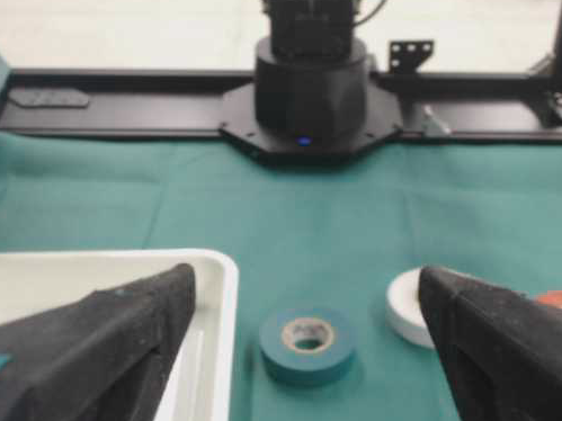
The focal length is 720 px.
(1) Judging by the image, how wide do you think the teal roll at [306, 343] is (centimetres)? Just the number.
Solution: 6.7
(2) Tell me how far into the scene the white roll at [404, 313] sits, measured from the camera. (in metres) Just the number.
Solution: 0.545
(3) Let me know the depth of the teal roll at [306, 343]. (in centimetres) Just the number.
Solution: 53.7
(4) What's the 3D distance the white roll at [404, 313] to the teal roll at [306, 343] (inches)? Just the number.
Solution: 3.1
